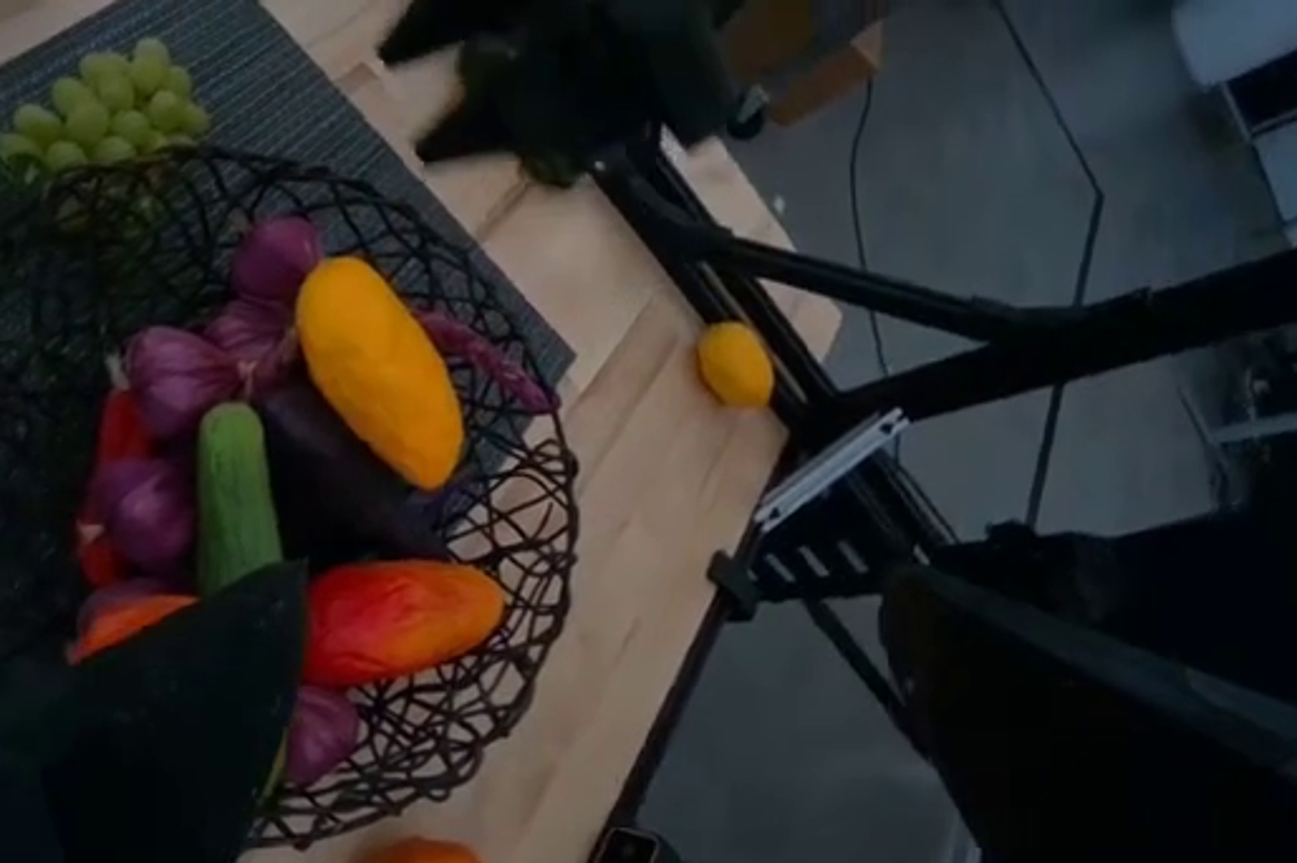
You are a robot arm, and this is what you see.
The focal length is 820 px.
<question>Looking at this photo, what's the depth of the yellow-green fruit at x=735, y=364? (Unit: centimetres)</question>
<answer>About 68.2 centimetres</answer>
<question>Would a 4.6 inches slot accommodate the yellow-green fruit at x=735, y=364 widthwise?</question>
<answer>Yep</answer>
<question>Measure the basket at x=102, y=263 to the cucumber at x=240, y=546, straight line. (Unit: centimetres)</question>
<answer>About 16.1 centimetres</answer>
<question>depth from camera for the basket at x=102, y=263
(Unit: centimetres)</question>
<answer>About 38.7 centimetres</answer>
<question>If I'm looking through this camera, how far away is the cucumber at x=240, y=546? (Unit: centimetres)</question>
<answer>About 34.1 centimetres</answer>
